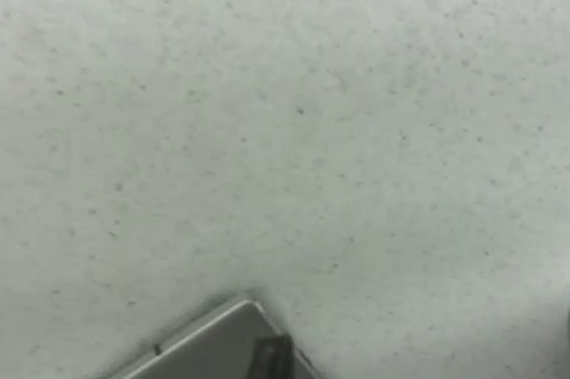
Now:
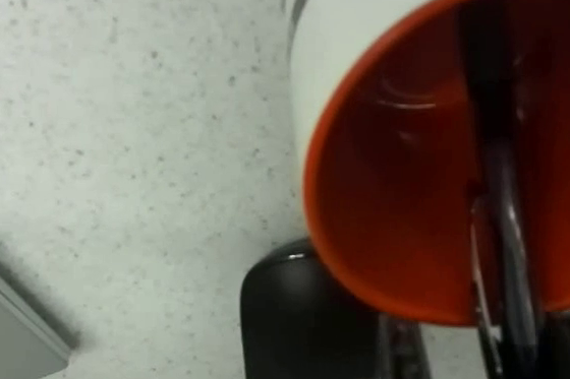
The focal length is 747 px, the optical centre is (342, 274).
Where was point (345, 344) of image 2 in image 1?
out of view
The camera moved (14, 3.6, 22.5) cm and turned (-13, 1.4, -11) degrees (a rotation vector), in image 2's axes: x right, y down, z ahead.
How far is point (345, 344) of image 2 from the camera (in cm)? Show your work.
Same point in image 1: out of view, so can't triangulate
Estimated depth ~ 28.2 cm
